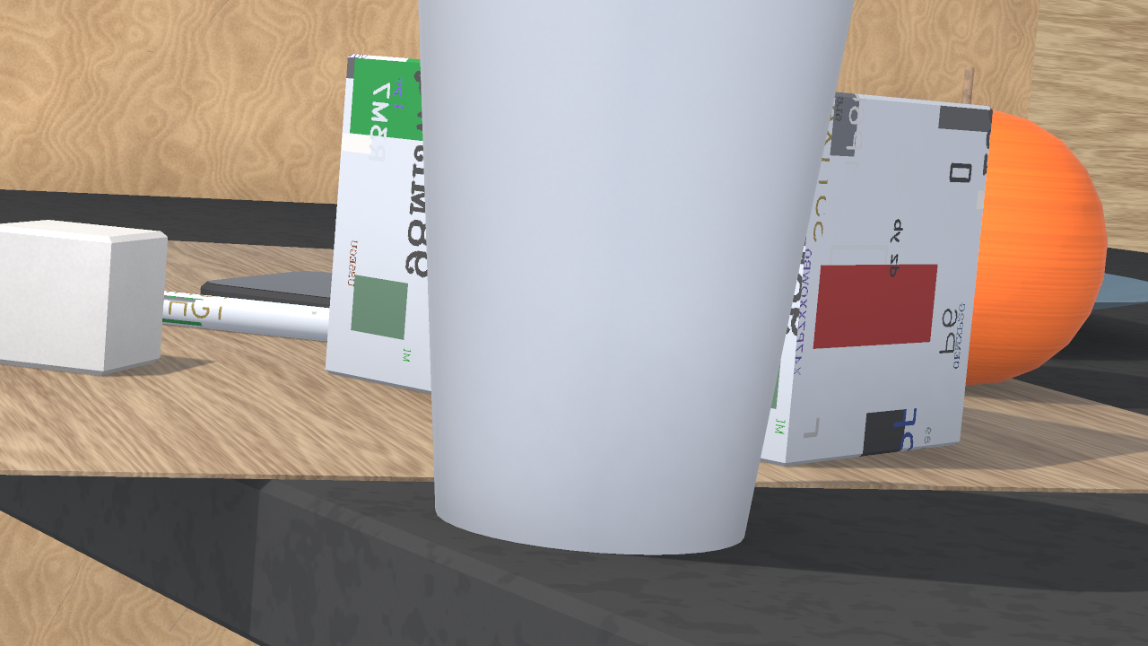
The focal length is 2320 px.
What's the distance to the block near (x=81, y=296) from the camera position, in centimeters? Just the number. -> 49.7
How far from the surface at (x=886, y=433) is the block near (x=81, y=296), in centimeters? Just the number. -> 17.3
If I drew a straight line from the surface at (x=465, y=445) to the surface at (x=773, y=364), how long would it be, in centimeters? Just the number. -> 5.1
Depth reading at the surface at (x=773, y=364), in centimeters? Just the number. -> 37.0
